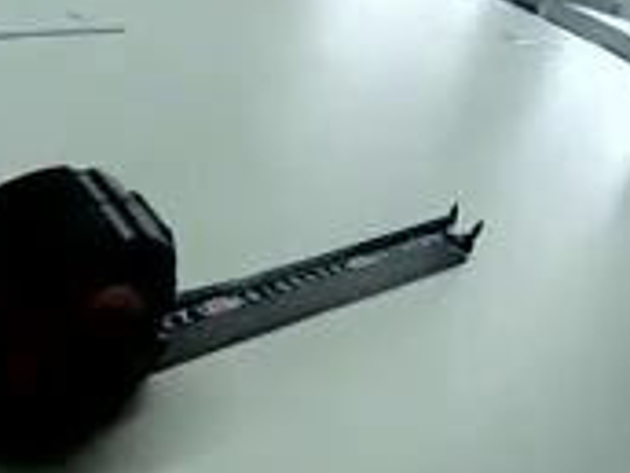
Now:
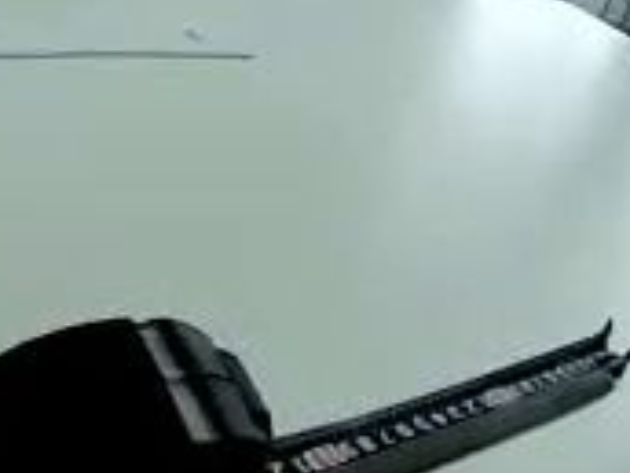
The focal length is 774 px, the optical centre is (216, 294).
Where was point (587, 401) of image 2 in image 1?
[441, 268]
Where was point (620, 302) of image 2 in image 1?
[466, 191]
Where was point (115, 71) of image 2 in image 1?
[10, 48]
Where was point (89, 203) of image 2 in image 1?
[5, 148]
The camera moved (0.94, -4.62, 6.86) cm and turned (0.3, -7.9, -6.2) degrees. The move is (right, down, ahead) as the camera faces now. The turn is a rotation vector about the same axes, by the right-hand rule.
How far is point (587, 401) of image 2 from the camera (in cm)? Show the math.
In image 1: (441, 268)
Lens distortion: too large to triangulate
Depth ≈ 34.8 cm
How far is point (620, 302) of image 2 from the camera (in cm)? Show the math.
In image 1: (466, 191)
Lens distortion: too large to triangulate
Depth ≈ 44.8 cm
